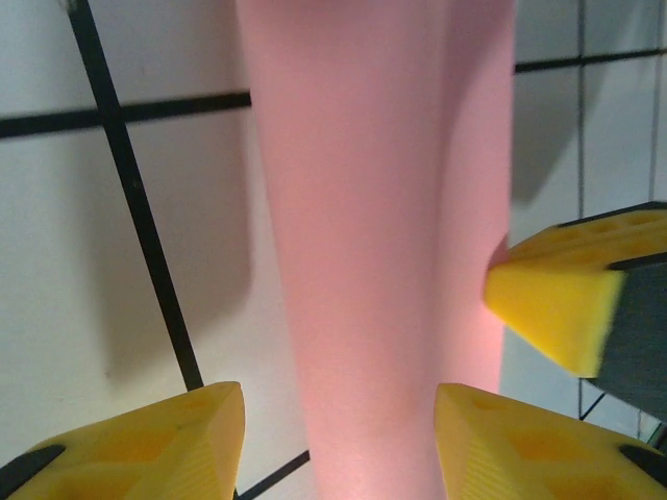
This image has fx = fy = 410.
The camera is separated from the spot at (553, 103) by 17.8 cm.
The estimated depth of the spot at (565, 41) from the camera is 17.6 cm.
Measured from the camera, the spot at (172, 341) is 9.3 cm away.
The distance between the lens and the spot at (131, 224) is 8.5 cm.
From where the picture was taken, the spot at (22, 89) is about 7.2 cm away.
